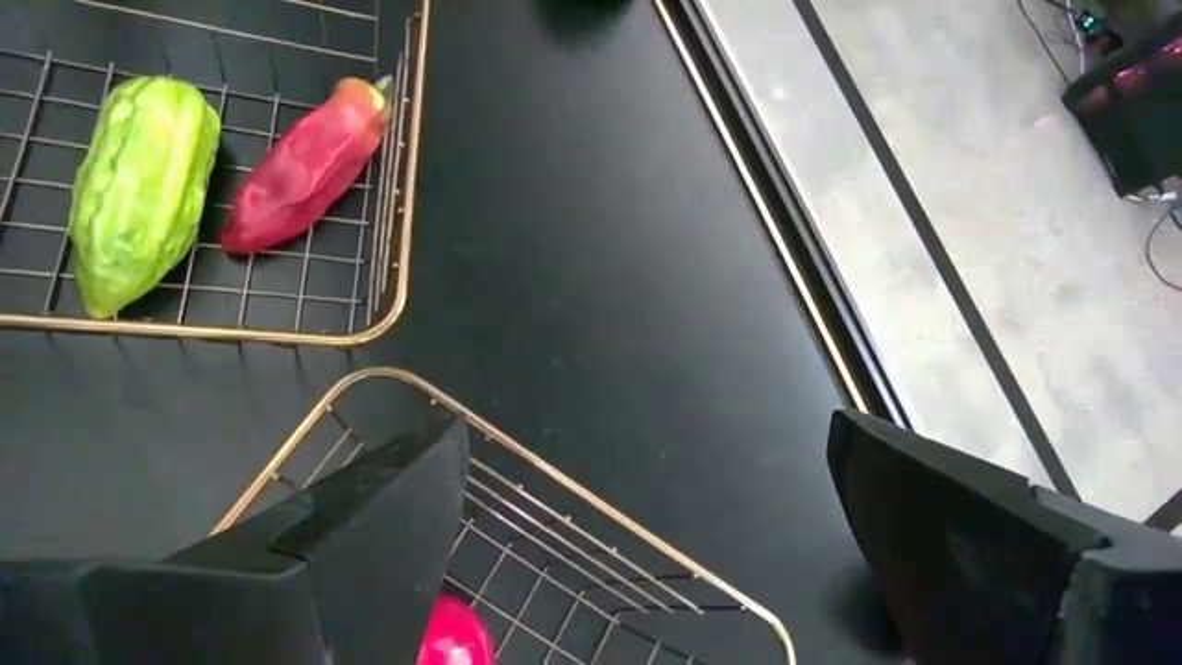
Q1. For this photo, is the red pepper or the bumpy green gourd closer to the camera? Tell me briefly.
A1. the bumpy green gourd

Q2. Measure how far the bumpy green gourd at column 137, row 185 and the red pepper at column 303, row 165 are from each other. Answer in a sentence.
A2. It comes to 7.7 centimetres.

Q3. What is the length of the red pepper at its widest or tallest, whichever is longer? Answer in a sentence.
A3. I'd guess 12.7 centimetres.

